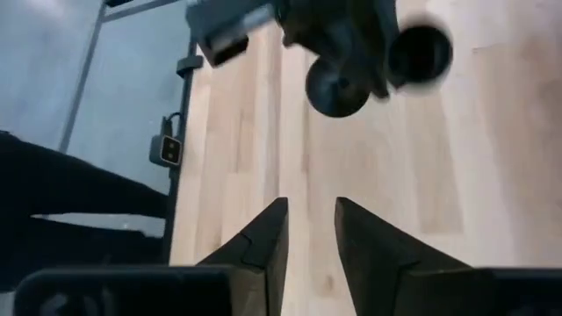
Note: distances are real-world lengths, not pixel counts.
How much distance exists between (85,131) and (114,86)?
1.192ft

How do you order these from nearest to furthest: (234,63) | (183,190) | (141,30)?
(183,190)
(234,63)
(141,30)

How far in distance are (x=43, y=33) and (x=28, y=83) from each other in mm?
516

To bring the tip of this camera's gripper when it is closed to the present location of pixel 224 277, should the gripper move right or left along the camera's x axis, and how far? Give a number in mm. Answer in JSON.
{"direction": "left", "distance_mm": 18}

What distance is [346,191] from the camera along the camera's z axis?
0.40 meters

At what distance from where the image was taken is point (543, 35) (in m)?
0.37

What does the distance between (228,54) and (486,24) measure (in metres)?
0.41

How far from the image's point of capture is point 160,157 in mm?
459

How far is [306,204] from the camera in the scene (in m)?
0.41

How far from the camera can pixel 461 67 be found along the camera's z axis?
396 millimetres

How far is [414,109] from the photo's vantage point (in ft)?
1.31

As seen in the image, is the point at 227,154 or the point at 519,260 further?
the point at 227,154

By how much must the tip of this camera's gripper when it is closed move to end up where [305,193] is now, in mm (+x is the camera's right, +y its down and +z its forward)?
(22, 30, 306)

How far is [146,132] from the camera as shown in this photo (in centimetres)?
173.3

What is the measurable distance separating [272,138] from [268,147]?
1.8cm

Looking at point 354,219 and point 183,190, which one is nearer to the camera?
point 354,219

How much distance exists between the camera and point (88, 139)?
1892 millimetres

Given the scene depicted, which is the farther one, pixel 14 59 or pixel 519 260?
pixel 14 59

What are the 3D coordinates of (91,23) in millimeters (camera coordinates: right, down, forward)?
(-1563, -1124, 2299)

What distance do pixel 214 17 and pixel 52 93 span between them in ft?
8.88

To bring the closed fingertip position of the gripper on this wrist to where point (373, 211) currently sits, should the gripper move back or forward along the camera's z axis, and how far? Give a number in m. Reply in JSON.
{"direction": "forward", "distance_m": 0.269}

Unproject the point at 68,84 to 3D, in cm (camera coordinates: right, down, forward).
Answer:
(-162.8, -57.8, 213.8)

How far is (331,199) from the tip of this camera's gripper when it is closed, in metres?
0.30

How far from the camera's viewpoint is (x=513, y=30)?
1.271 feet

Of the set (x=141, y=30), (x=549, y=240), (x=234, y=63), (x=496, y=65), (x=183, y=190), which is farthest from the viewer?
(x=141, y=30)

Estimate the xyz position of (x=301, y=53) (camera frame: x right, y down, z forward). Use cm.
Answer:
(3.3, -18.5, 49.1)

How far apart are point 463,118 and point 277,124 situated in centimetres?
26.5
